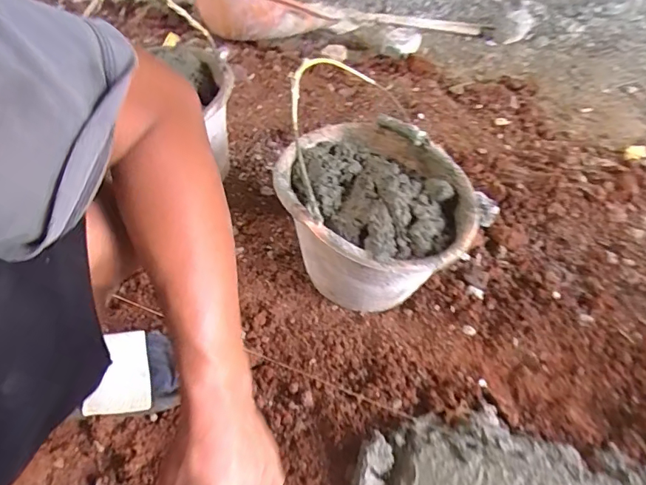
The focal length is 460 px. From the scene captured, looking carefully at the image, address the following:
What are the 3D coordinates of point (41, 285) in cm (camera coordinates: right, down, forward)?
(-17.6, 2.6, 28.7)

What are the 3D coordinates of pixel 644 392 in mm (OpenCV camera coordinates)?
(447, 208, 640)

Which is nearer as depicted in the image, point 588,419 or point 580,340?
point 588,419

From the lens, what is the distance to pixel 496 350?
0.681m

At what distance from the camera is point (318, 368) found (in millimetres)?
639

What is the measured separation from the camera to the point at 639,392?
0.639 meters

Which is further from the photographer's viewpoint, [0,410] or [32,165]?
[0,410]

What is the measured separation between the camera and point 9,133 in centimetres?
22.7

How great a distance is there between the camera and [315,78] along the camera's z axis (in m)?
1.323

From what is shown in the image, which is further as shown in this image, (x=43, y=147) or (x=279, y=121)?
(x=279, y=121)

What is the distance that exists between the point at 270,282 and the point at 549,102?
96.0cm

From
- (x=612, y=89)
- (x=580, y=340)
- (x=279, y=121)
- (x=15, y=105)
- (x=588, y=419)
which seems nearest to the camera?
(x=15, y=105)

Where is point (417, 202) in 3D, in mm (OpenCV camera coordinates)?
(133, -56, 650)

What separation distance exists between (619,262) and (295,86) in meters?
0.649

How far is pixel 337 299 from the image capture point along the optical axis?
0.723 metres

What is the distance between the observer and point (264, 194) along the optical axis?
89.2 cm

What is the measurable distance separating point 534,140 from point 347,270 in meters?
0.696

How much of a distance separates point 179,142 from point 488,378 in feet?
1.821

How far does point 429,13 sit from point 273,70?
69.4cm

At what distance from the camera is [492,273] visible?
787 millimetres

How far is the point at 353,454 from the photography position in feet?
1.809

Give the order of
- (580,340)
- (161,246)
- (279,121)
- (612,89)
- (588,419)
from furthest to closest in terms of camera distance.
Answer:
(612,89) > (279,121) > (580,340) > (588,419) > (161,246)

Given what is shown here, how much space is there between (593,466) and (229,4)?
1375 millimetres
